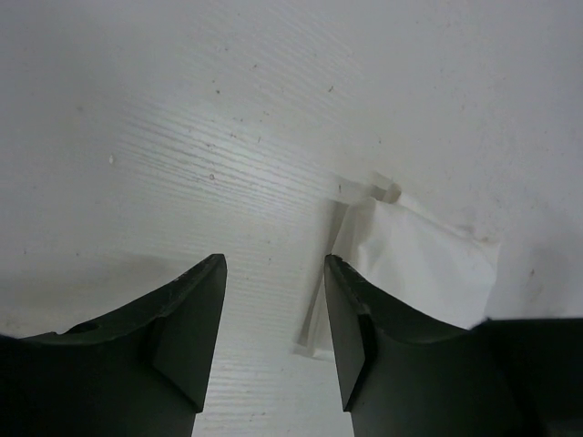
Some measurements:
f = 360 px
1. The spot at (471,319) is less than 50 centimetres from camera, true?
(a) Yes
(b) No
(a) Yes
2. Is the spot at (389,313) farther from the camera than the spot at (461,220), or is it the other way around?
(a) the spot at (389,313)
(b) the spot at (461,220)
(b) the spot at (461,220)
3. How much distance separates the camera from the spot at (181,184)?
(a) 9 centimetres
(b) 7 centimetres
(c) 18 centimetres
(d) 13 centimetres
(c) 18 centimetres
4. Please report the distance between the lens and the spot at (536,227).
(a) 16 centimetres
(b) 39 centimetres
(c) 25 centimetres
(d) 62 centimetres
(b) 39 centimetres
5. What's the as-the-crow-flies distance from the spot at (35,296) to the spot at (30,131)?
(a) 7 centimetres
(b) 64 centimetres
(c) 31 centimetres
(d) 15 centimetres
(a) 7 centimetres
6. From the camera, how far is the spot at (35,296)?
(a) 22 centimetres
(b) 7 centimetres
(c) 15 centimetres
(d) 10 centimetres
(c) 15 centimetres
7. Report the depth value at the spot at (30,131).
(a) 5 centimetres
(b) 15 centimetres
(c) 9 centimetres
(b) 15 centimetres
